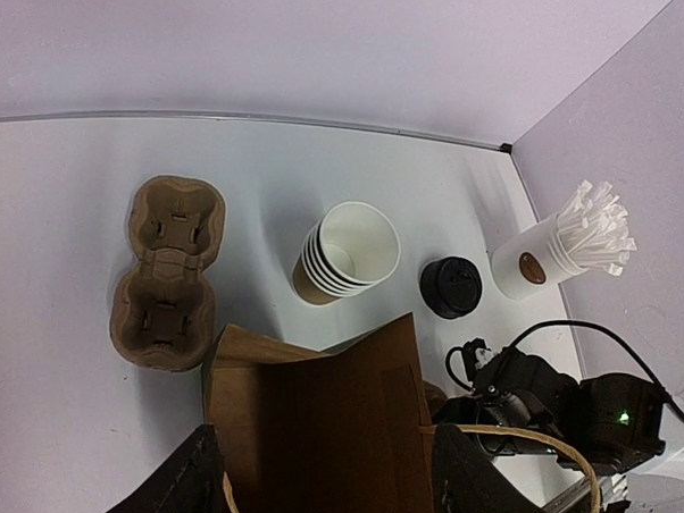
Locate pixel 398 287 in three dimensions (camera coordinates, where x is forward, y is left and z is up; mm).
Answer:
(551, -81, -45)

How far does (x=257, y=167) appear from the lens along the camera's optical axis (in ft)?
1.767

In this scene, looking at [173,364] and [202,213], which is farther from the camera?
[202,213]

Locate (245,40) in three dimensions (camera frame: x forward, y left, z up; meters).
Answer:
(0.452, 0.128, 0.291)

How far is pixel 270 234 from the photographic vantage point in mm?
507

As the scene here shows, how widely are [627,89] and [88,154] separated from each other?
0.923 m

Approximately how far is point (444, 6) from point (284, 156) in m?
0.327

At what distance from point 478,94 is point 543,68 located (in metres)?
0.140

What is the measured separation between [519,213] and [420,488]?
0.658 meters

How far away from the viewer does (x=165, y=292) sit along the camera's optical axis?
1.248 feet

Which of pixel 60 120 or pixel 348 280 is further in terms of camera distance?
pixel 60 120

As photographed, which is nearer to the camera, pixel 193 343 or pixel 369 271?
pixel 193 343

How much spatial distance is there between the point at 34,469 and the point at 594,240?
756mm

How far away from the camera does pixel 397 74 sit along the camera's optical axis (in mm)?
572

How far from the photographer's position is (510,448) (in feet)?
1.062

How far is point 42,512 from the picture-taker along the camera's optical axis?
0.875 ft

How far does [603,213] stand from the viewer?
0.437 m

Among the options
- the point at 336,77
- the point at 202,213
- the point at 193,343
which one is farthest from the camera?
the point at 336,77

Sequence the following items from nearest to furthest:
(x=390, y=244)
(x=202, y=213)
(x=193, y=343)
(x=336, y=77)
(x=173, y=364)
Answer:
1. (x=173, y=364)
2. (x=193, y=343)
3. (x=390, y=244)
4. (x=202, y=213)
5. (x=336, y=77)

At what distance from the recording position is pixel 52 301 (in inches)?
14.25

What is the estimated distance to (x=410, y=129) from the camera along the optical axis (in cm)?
72.1

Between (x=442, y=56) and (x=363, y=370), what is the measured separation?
506 mm

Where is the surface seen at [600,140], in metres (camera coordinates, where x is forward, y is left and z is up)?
(0.625, -0.515, 0.226)
